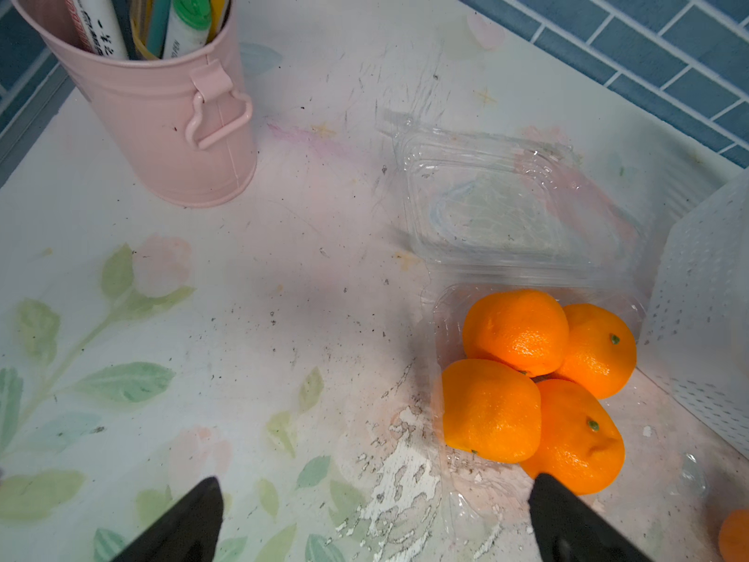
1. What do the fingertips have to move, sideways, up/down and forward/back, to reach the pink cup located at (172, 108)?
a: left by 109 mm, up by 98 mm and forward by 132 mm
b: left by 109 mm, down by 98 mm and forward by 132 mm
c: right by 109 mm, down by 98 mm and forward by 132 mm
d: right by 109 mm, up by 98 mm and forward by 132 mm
a
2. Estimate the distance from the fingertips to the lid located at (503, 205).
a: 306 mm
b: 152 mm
a
